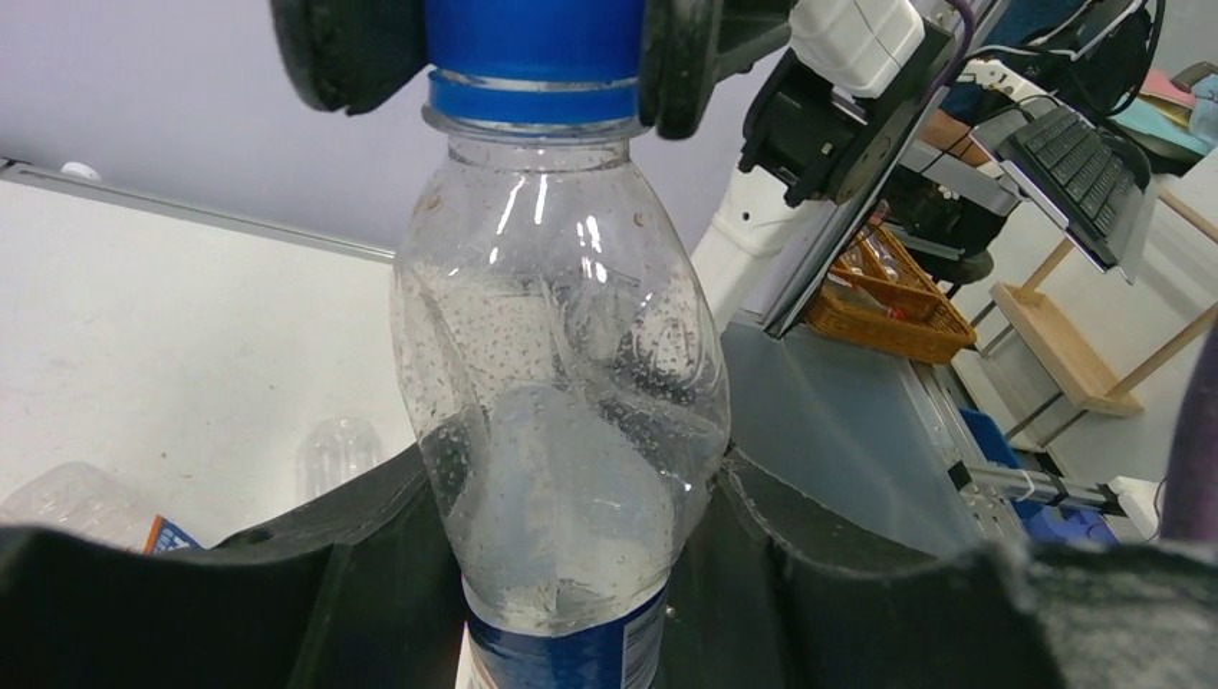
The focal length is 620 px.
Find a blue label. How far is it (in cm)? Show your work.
Location: (598, 659)
Endpoints: (472, 648), (659, 639)
Apparent size = sqrt((659 - 472)^2 + (648 - 639)^2) = 187 px
Real size ≈ 3.4 cm
Distance = focal length * real size / apparent size = 620 * 3.4 / 187 = 11.3 cm
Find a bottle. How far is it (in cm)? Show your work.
Location: (565, 372)
Endpoints: (399, 377), (706, 306)
Apparent size = sqrt((706 - 399)^2 + (377 - 306)^2) = 315 px
Real size ≈ 4.7 cm
Distance = focal length * real size / apparent size = 620 * 4.7 / 315 = 9.3 cm
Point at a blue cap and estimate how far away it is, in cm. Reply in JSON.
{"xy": [535, 58], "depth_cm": 7.1}
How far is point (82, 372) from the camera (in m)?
0.545
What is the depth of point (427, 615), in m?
0.093
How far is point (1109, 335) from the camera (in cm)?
218.3
